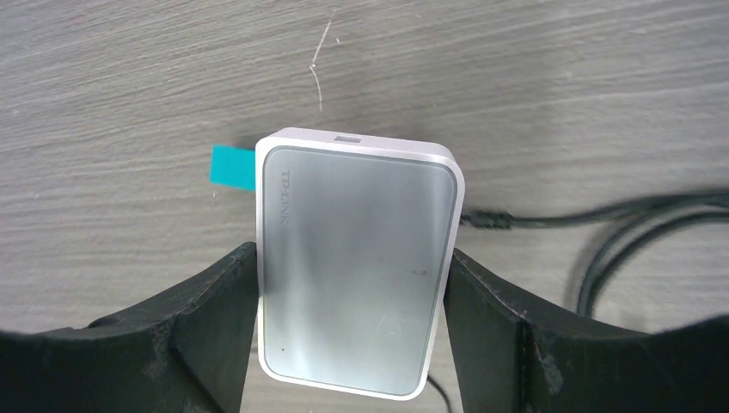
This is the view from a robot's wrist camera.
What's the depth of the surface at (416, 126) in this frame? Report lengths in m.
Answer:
0.226 m
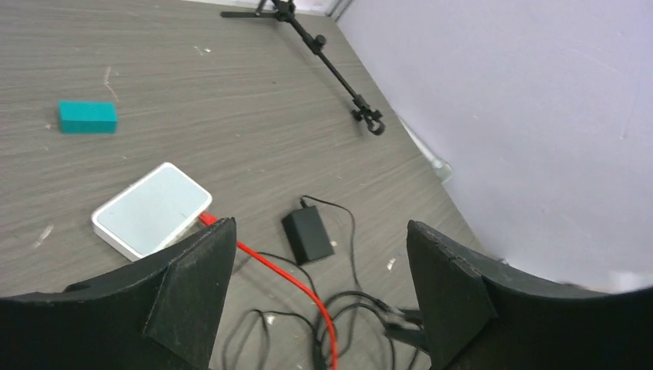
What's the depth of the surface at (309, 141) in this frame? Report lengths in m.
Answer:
0.568 m
